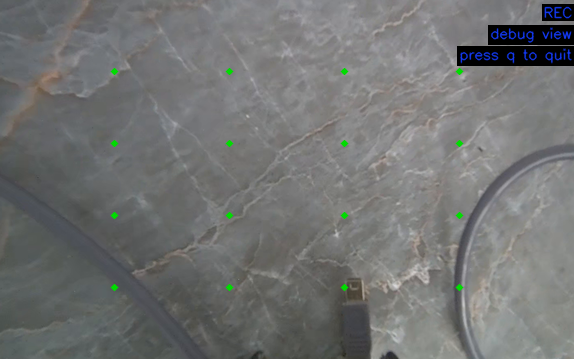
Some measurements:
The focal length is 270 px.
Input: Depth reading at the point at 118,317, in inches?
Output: Approx. 3.8 inches.
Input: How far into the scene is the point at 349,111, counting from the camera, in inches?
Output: Approx. 4.4 inches.
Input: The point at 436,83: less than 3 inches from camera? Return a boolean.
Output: False
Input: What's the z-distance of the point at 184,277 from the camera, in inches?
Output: Approx. 3.9 inches.
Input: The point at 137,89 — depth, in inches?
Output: Approx. 4.2 inches.
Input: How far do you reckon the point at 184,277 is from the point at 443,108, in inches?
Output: Approx. 4.8 inches.
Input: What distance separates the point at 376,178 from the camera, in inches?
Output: Approx. 4.3 inches.
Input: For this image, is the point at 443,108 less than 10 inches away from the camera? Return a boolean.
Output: True
